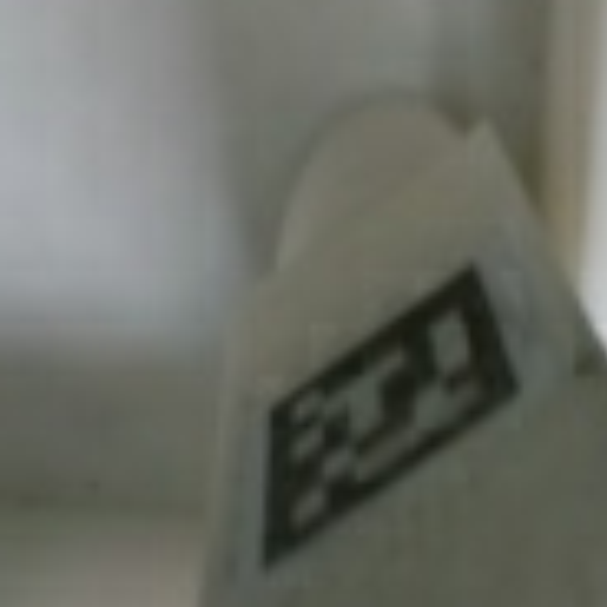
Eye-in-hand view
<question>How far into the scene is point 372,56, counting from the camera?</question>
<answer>The camera is 136 mm from point 372,56.</answer>
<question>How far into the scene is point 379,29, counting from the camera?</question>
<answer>The camera is 135 mm from point 379,29.</answer>
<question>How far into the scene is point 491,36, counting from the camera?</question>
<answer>The camera is 135 mm from point 491,36.</answer>
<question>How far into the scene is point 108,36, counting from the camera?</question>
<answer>The camera is 136 mm from point 108,36.</answer>
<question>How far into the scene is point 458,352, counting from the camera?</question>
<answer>The camera is 81 mm from point 458,352.</answer>
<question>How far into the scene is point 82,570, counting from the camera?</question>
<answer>The camera is 133 mm from point 82,570.</answer>
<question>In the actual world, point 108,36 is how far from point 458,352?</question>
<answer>Approximately 70 mm.</answer>
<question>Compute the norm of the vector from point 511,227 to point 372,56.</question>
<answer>About 45 mm apart.</answer>
